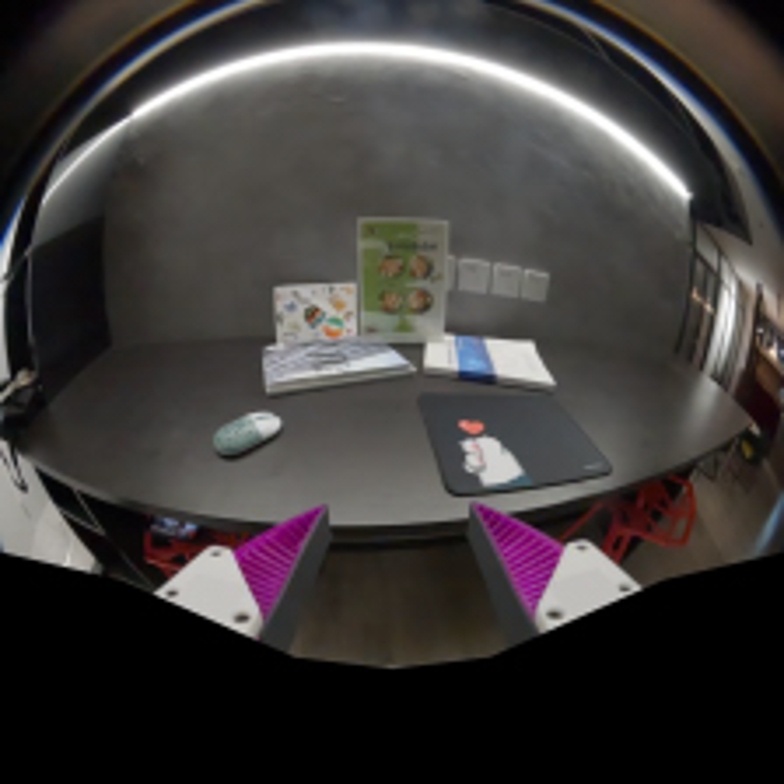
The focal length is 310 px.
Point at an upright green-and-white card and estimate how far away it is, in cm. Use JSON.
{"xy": [404, 278], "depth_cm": 69.6}
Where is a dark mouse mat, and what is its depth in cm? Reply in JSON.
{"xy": [526, 435], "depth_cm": 46.4}
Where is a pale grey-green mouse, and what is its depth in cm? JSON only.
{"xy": [246, 435], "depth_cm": 38.6}
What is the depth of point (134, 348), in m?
0.704
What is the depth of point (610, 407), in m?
0.579
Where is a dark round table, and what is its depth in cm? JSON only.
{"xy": [176, 404], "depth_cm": 46.8}
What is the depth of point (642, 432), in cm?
49.1
